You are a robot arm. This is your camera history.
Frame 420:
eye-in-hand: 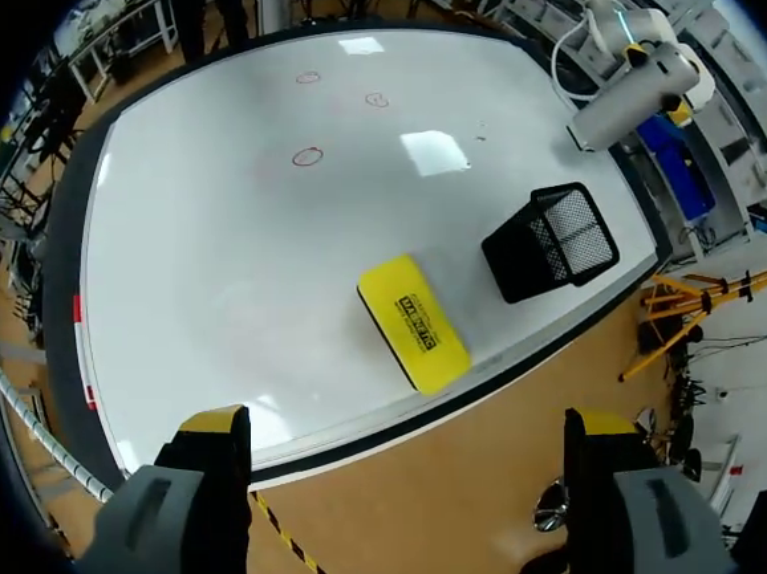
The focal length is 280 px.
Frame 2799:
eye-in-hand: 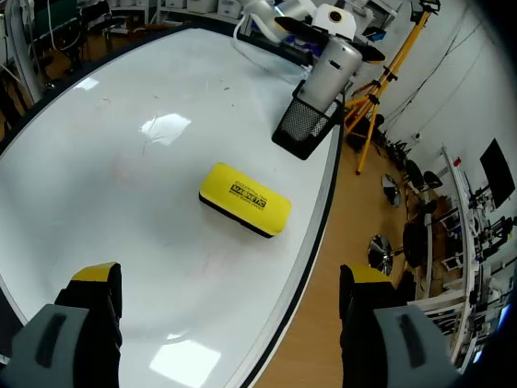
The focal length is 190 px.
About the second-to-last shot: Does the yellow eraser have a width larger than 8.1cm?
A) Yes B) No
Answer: B
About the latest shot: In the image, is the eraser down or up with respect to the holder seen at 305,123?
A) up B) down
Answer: B
